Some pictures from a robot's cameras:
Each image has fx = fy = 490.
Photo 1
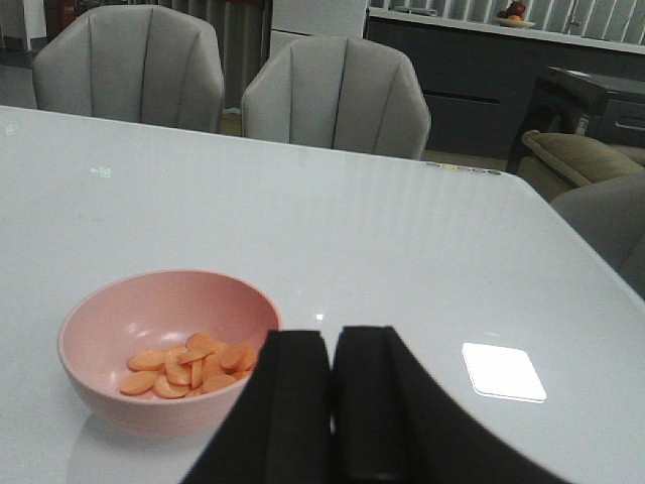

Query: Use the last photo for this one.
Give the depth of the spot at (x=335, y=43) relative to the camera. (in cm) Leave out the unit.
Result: 132.5
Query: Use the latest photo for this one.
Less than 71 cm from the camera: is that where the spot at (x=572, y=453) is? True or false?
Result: True
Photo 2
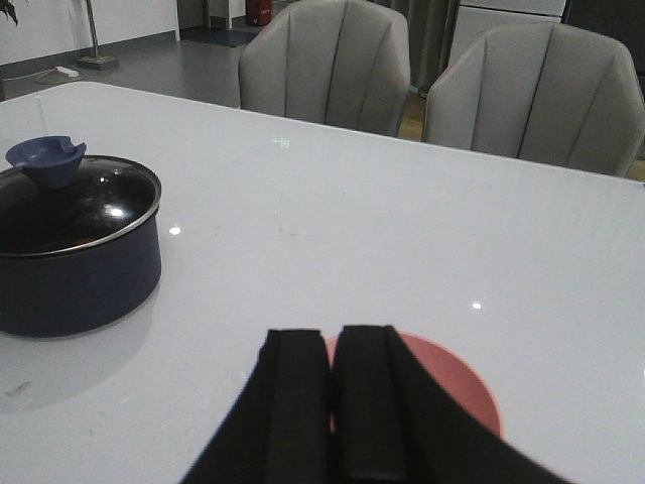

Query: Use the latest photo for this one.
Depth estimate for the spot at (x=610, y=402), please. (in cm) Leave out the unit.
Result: 40.3
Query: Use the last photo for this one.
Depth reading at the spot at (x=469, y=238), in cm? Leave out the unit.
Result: 61.1
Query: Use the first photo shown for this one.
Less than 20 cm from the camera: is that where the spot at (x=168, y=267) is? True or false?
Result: False
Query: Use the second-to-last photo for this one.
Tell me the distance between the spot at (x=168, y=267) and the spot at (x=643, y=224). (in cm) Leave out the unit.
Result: 62.9
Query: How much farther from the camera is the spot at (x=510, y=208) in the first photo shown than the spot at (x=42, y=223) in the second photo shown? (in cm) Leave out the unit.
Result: 35.2
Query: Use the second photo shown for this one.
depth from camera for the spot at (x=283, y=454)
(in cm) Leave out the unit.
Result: 7.2
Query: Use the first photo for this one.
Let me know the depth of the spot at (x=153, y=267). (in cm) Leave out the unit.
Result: 48.2
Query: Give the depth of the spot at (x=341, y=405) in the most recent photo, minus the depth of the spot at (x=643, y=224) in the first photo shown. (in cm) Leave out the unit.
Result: -60.4
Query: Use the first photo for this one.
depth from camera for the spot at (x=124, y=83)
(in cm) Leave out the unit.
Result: 135.9
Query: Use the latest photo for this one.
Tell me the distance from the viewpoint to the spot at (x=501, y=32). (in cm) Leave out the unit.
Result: 121.5
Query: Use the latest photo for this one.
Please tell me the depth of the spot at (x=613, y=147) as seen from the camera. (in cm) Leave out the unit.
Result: 110.0
